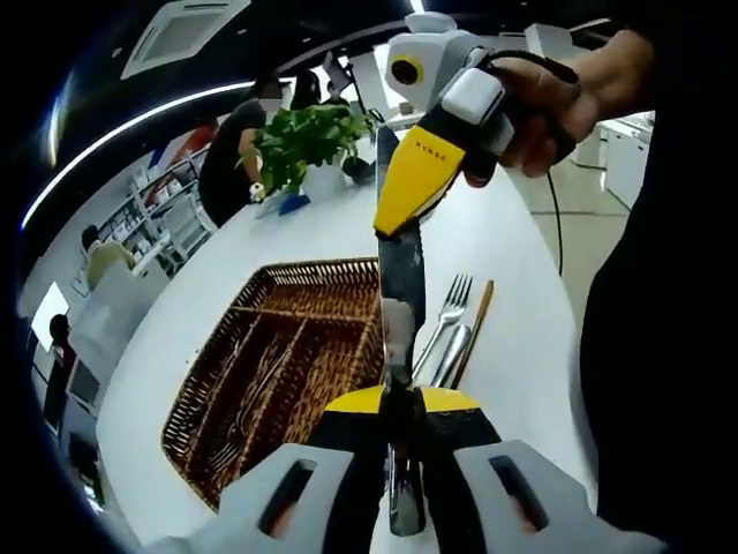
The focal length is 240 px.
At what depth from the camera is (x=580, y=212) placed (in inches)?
60.18

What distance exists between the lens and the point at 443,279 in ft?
1.076

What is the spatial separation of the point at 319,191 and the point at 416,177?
0.678 m

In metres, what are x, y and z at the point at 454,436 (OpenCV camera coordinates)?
(0.020, 0.050, 0.066)

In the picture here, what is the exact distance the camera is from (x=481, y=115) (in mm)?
77

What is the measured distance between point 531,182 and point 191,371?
275.9 cm

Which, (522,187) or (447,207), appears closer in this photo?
(447,207)

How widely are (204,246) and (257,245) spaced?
0.485 m

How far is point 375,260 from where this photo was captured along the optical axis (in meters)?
0.309

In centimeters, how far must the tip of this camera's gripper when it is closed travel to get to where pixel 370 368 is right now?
10.8

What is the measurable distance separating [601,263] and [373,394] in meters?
1.692

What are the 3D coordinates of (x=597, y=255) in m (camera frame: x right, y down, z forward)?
(1.357, -0.191, 1.177)

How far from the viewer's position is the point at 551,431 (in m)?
0.153

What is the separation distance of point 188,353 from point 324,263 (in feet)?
1.132

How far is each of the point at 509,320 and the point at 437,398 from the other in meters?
0.200

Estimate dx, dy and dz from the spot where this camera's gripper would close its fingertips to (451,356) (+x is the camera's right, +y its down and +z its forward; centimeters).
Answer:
(6.4, 2.4, 11.7)

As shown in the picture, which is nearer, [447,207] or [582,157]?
[447,207]

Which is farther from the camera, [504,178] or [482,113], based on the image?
[504,178]

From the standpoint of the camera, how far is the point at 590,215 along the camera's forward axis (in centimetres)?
147.2

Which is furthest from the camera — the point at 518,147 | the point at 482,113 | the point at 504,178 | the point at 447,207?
the point at 504,178

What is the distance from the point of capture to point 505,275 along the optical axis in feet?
1.002

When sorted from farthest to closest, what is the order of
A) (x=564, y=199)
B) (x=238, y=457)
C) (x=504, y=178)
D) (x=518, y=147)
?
1. (x=564, y=199)
2. (x=504, y=178)
3. (x=238, y=457)
4. (x=518, y=147)

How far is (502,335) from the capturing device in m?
0.243

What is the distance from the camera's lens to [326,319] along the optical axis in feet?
0.852

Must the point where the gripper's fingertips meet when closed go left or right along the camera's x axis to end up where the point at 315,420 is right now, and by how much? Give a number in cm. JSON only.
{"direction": "left", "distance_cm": 7.7}

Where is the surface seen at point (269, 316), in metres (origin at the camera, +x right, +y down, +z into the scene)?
(-0.165, 0.043, 0.294)

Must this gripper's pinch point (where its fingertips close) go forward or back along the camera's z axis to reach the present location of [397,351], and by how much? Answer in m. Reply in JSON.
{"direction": "back", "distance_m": 0.025}
